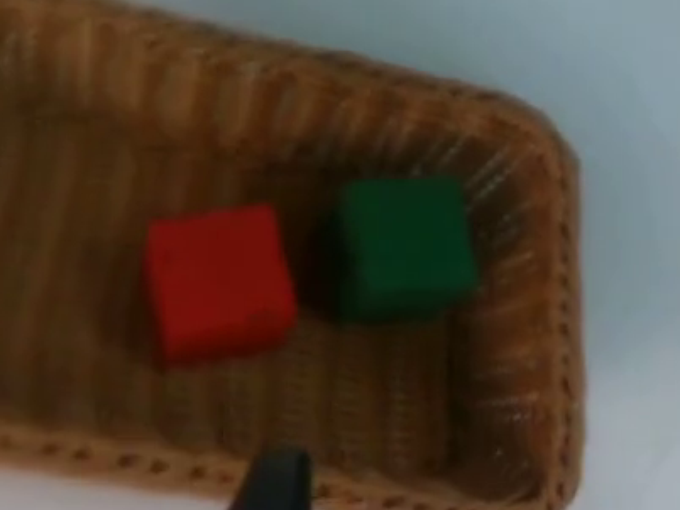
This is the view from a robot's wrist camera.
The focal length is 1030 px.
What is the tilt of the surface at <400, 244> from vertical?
87 deg

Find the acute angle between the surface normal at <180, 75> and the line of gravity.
71 deg

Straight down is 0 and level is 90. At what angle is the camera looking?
28 deg

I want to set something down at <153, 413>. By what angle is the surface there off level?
3 deg

